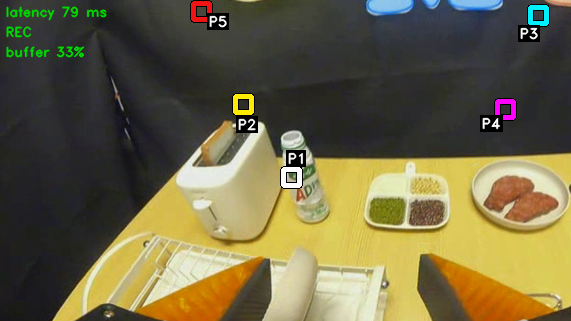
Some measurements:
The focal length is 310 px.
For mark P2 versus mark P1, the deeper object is mark P2.
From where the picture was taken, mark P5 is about 69.3 centimetres away.
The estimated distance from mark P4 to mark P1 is 61.9 centimetres.
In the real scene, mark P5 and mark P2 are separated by 31.2 centimetres, point to point.
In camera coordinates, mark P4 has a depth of 66.2 centimetres.
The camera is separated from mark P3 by 48.5 centimetres.
